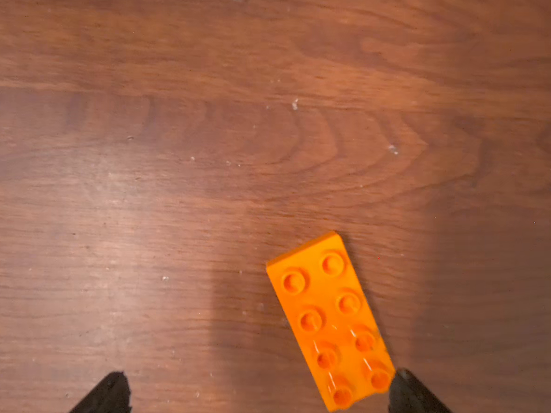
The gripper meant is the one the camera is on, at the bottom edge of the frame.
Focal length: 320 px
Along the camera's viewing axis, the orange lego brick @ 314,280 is 125 mm out.
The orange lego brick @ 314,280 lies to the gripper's right.
